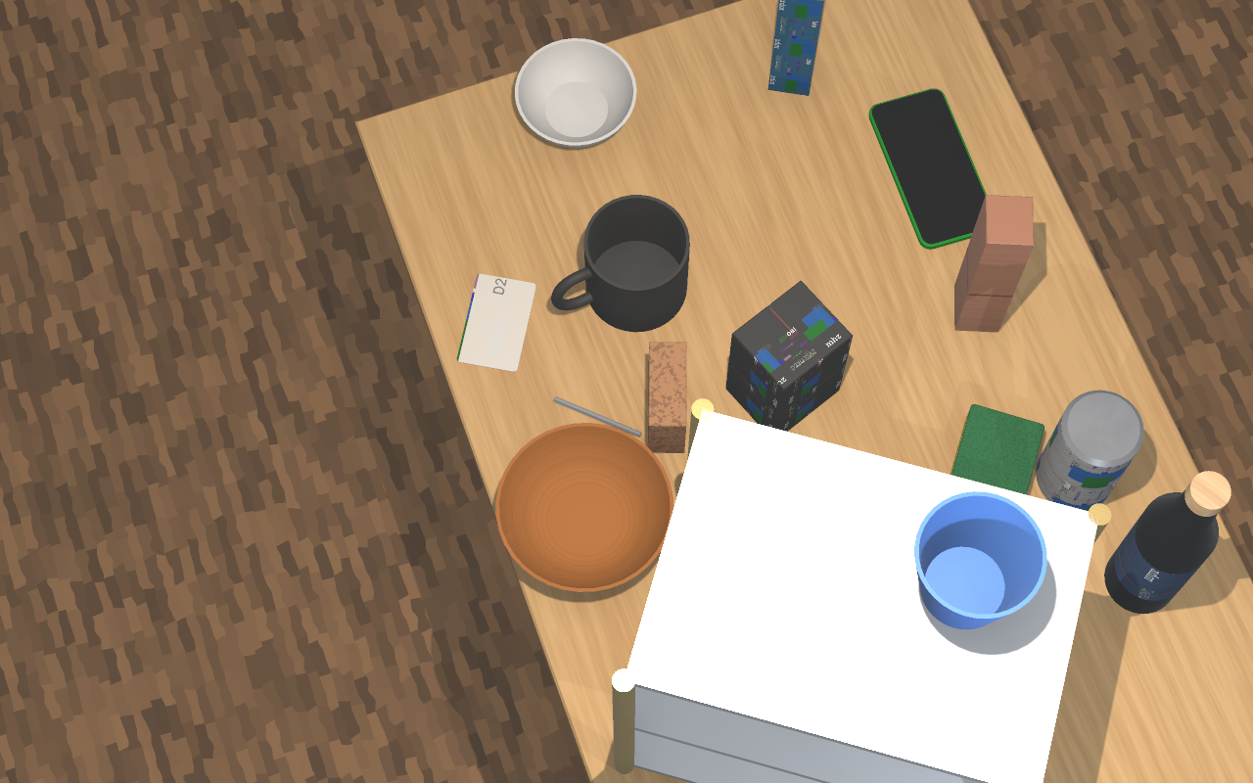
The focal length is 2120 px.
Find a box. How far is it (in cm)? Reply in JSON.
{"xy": [667, 397], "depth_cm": 176.4}
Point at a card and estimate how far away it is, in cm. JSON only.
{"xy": [496, 322], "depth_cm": 186.1}
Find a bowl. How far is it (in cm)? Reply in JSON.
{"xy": [584, 507], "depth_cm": 179.5}
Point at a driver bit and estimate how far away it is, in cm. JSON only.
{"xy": [597, 416], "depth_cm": 182.5}
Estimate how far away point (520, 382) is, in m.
1.84
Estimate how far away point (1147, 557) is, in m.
1.65
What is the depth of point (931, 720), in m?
1.45
